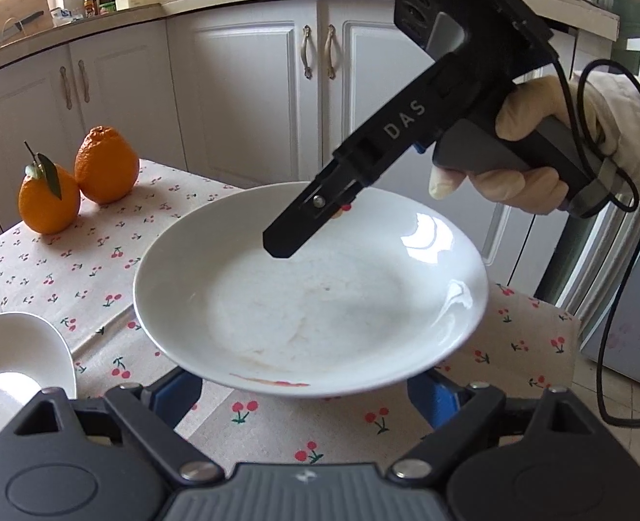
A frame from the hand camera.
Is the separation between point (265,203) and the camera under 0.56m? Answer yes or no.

Yes.

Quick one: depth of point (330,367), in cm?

14.9cm.

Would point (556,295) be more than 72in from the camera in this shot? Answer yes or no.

No.

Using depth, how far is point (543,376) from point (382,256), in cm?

13.7cm.

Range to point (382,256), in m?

0.212m.

